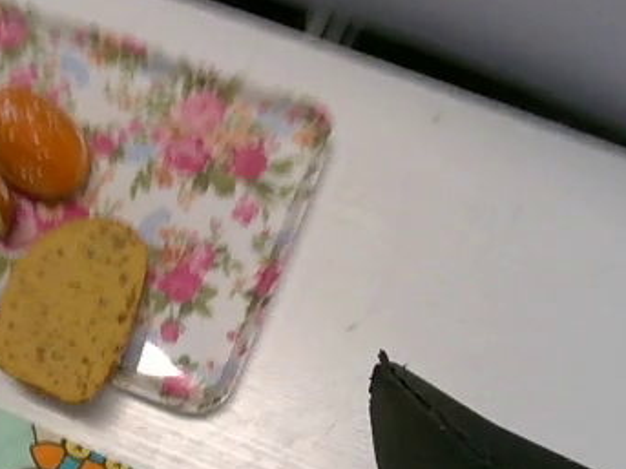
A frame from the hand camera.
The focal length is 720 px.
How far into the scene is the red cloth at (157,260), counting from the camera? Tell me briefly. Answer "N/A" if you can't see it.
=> N/A
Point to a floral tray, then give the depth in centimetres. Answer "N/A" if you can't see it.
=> (265,243), 44.3 centimeters
